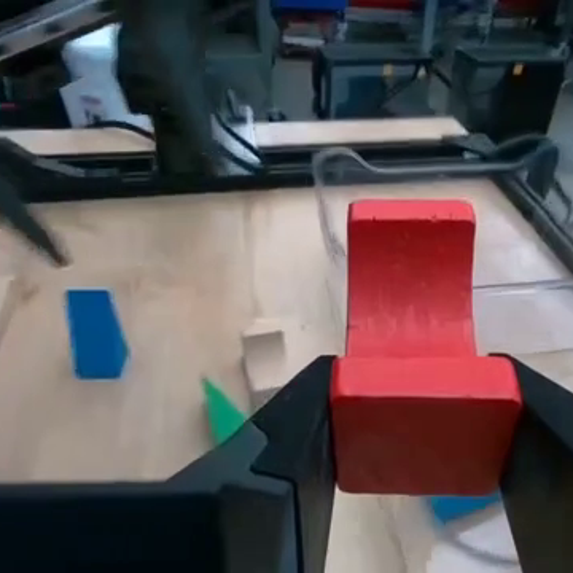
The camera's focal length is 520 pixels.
Compared with the left side of the image, does the right side show less or more of the red block near (424, 397)?
More.
Should the operator aim the camera further right or left to push the blue block near (94, 335) out of the frame sooner?
Right.
On a centred gripper, which side is a bumper pad against the red block near (424, 397) least needed, right or left?
Left.
For an observer way out past the red block near (424, 397) and the blue block near (94, 335), facing the camera, which would be the background object, the blue block near (94, 335) or the red block near (424, 397)?
The red block.
